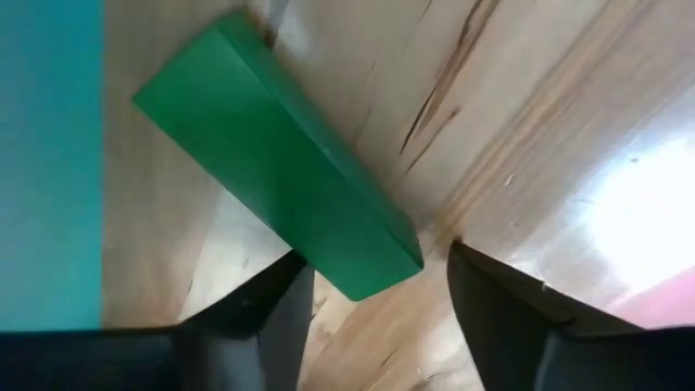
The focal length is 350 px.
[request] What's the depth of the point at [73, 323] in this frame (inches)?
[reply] Its depth is about 5 in.
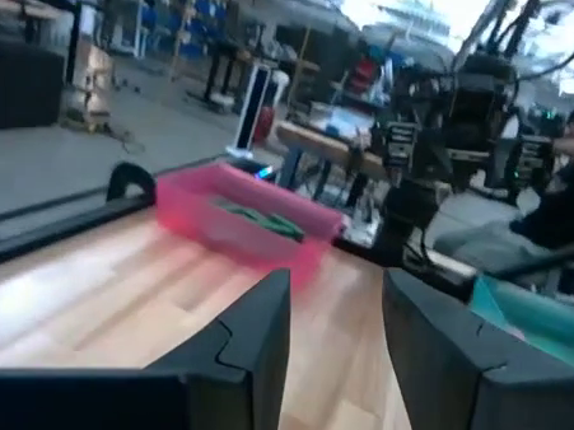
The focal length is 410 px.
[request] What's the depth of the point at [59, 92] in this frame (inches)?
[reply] Its depth is about 138 in.
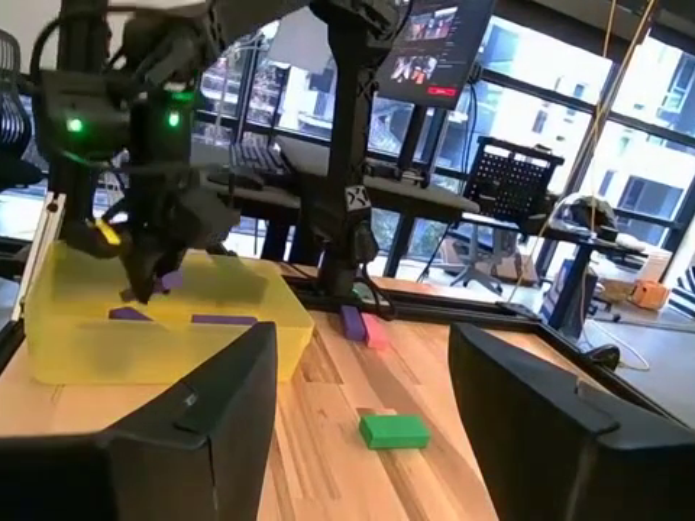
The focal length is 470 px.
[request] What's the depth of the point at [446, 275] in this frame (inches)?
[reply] Its depth is about 147 in.
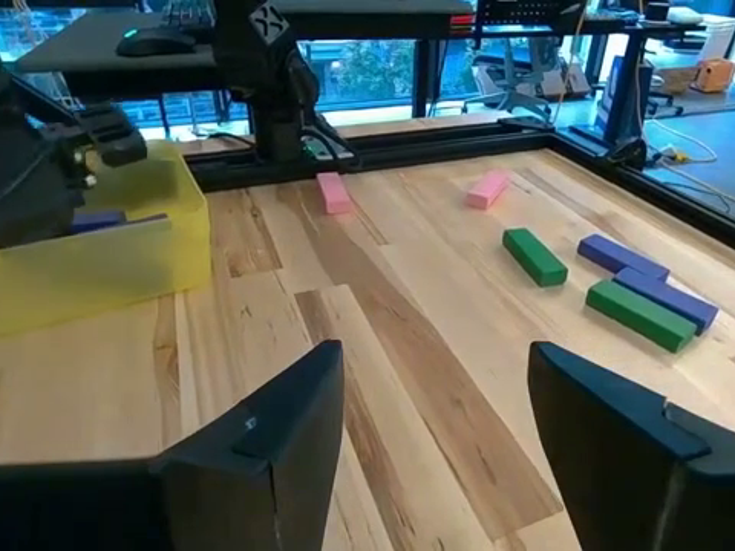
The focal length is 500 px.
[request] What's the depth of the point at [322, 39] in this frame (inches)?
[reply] Its depth is about 36 in.
